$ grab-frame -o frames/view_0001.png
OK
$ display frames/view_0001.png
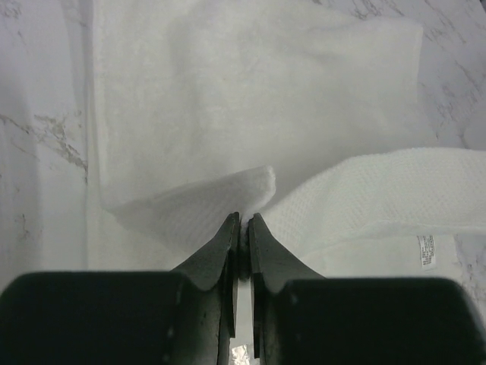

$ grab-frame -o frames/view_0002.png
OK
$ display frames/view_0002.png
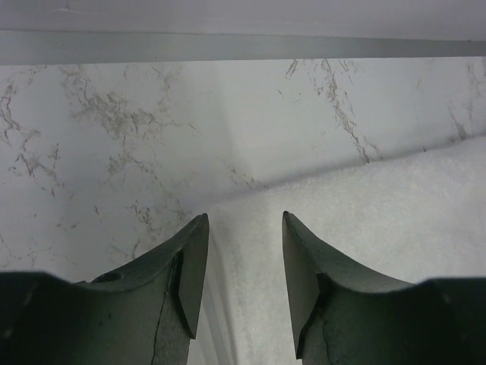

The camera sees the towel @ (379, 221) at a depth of 22.3cm.
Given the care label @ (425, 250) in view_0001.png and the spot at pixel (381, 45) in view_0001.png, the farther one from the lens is the spot at pixel (381, 45) in view_0001.png.
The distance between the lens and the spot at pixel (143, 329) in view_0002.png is 6.1cm.
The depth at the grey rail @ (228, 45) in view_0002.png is 20.1cm.
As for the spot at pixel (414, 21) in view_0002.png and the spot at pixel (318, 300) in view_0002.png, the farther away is the spot at pixel (414, 21) in view_0002.png.
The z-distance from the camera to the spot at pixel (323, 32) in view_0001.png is 39.4cm.
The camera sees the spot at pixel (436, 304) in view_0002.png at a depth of 3.4cm.
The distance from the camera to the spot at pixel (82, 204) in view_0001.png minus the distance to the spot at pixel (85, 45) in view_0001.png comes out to -3.7cm.
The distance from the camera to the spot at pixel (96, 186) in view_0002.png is 15.4cm.
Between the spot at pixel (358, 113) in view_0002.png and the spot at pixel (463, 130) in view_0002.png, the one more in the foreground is the spot at pixel (358, 113) in view_0002.png.
